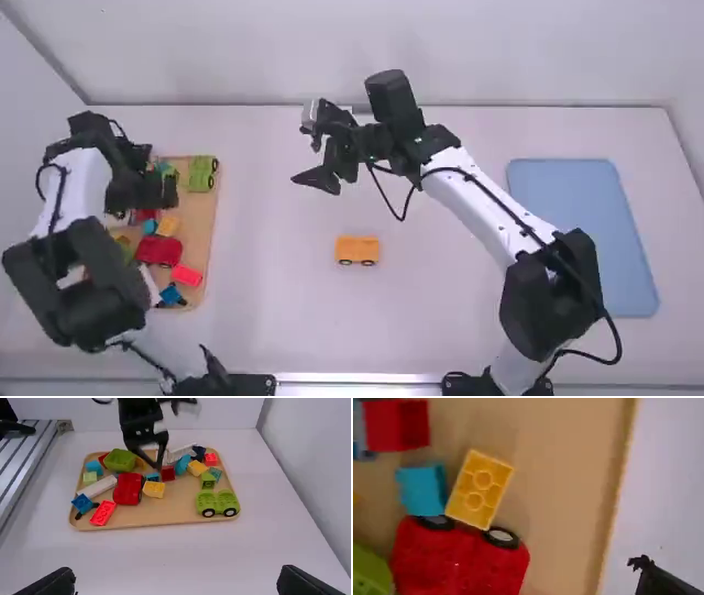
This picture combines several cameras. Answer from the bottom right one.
Estimate how far from the lens the loose yellow brick seen at [479, 490] is. (in centimeters) -> Maybe 20 cm.
How far should the hand move laterally to line up with the turquoise block seen at [422, 490]? (in centimeters) -> About 4 cm left, I think.
How far in front of the tool tip does the red car seen at [460, 568] sit along the gripper's pointing direction, ignoring sideways offset? (in centimeters) -> 9 cm more.
How much left-right adjustment before the fingers are lined up with the red car seen at [460, 568]? (in centimeters) -> From here, 2 cm left.
